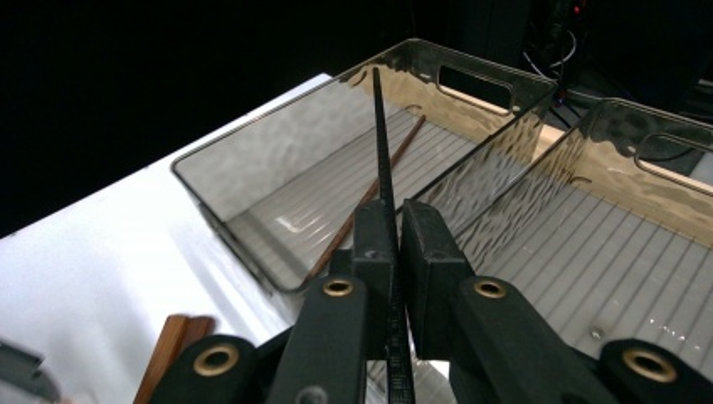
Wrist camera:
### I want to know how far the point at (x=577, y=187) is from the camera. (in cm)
30.2 cm

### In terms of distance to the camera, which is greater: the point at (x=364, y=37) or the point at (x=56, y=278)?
the point at (x=364, y=37)

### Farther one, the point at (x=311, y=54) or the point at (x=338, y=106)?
the point at (x=311, y=54)

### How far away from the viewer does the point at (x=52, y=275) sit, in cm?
30.0 cm

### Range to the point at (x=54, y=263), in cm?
30.8 cm

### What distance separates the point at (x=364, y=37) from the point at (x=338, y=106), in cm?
97.7 cm

